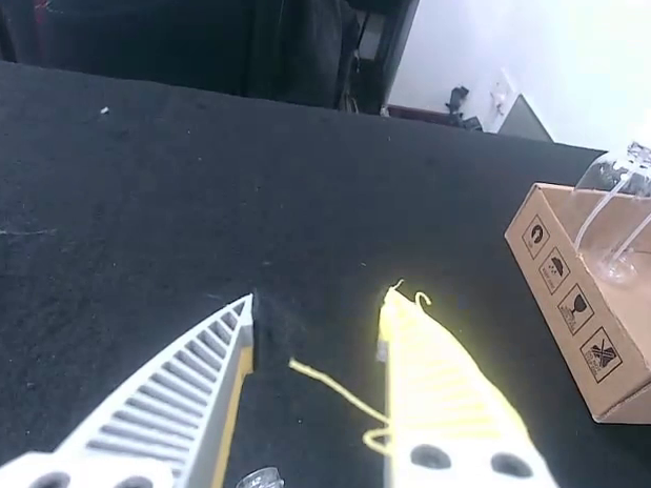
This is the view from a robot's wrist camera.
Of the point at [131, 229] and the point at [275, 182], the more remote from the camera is the point at [275, 182].
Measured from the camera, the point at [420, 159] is 439 mm away.
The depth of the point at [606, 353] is 271 mm.
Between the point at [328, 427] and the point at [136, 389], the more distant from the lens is the point at [328, 427].
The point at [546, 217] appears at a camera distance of 331 mm.
